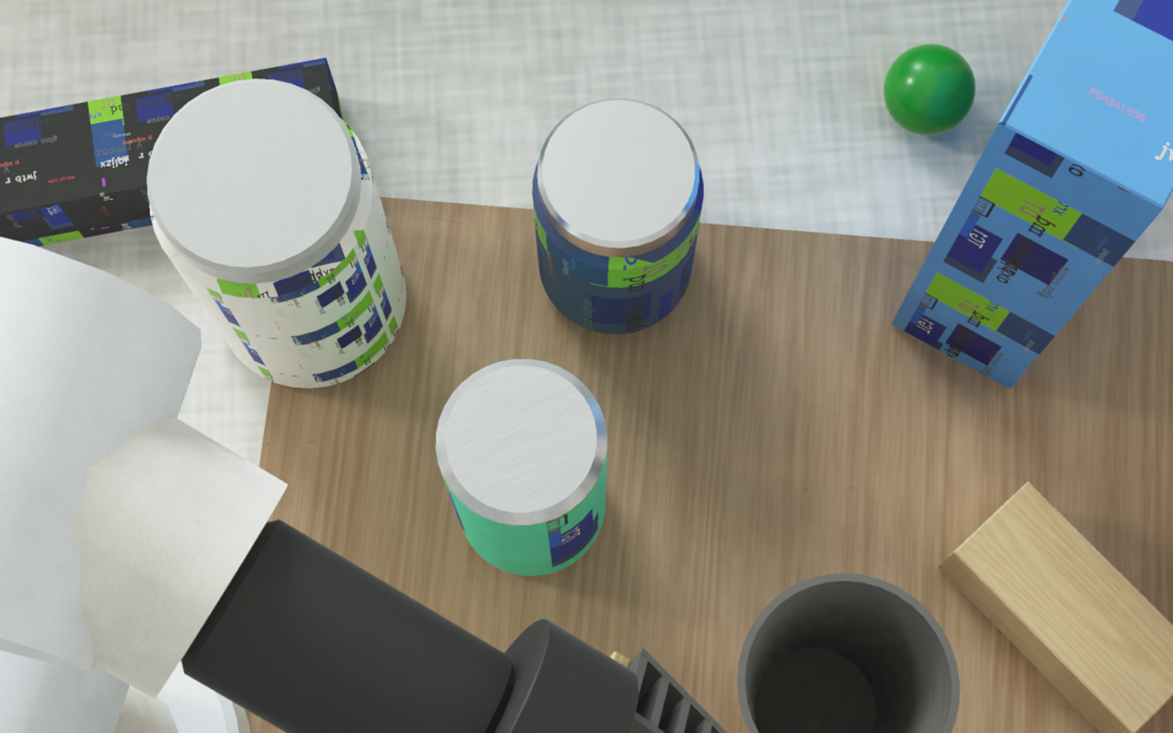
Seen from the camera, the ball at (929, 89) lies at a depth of 78.5 centimetres.
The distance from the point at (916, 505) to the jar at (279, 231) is 31.4 centimetres.
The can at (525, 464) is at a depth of 65.1 centimetres.
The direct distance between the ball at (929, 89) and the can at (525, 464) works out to 27.9 centimetres.
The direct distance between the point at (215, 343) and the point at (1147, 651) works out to 43.4 centimetres.
